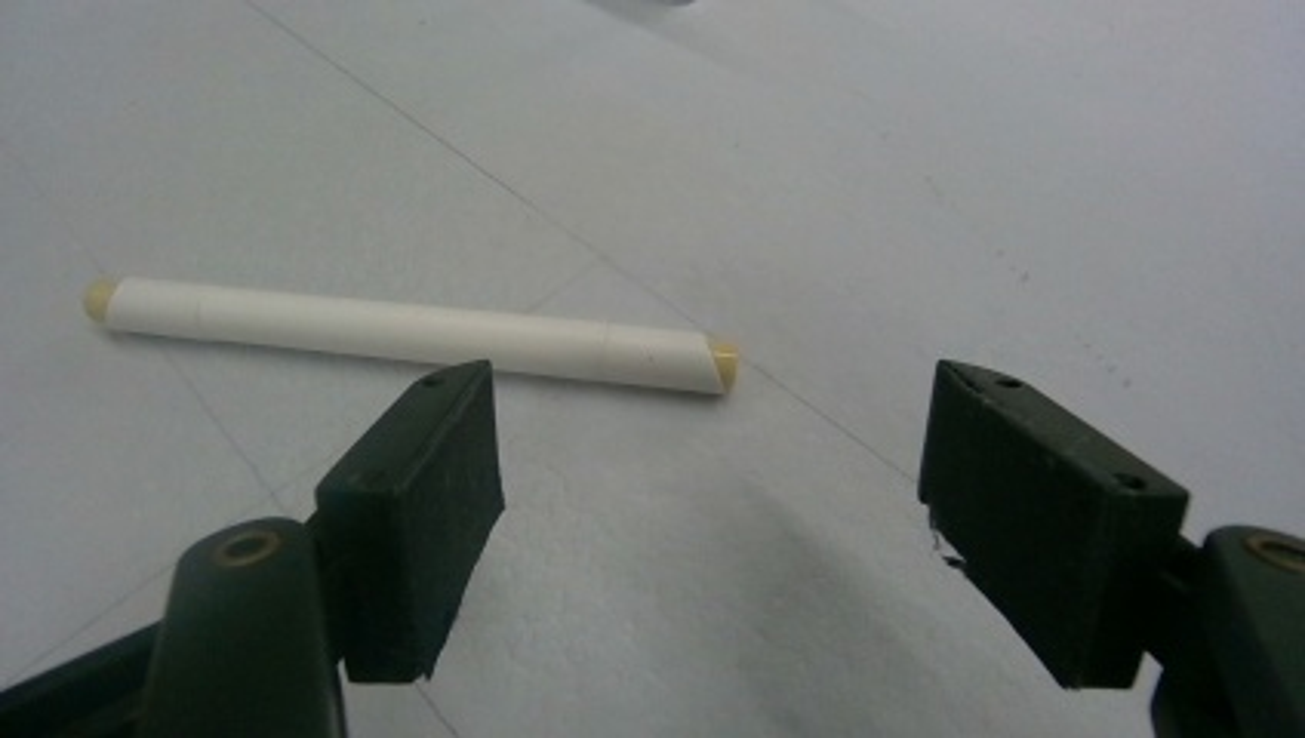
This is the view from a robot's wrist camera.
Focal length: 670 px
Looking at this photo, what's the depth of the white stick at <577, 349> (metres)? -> About 0.15 metres from the camera.
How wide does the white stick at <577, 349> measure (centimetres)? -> That'd be about 1 centimetre.
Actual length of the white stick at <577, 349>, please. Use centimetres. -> About 15 centimetres.
